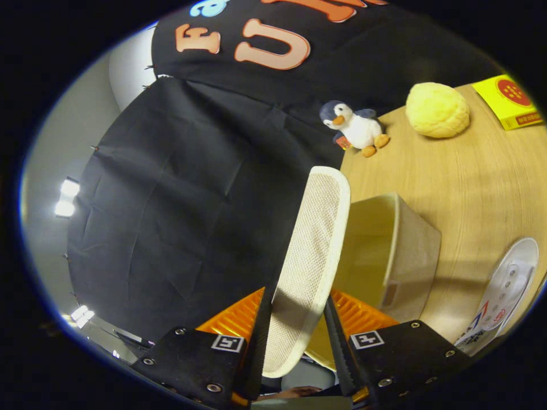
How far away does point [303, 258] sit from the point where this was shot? Close to 130 millimeters.
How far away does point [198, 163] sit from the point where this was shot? Close to 855 millimeters.
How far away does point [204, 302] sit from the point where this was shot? Close to 775 millimeters.
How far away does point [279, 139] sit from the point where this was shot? Close to 933 millimeters.
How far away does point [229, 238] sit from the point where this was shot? Close to 854 millimeters.
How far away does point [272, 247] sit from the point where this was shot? Close to 903 millimeters.
